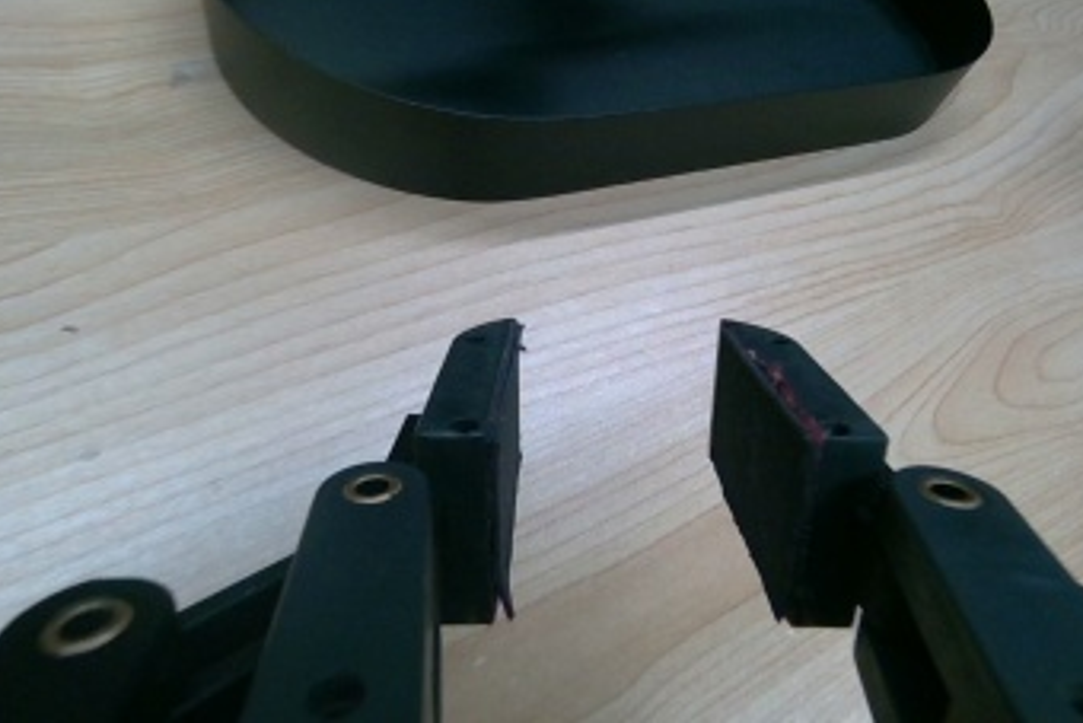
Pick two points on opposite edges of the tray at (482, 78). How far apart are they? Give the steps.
True size ≈ 23.9 cm
Opposite edges: (227, 79), (957, 79)
Size in pixels = 957 - 227 = 730 px
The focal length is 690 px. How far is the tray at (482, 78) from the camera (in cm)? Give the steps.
Depth = focal length * true size / size in pixels = 690 * 23.9 / 730 = 22.6 cm
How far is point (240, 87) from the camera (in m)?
0.191
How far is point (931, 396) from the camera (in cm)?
19.3
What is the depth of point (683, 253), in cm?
20.3
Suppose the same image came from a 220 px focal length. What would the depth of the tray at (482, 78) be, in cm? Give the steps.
Depth = focal length * true size / size in pixels = 220 * 23.9 / 730 = 7.2 cm
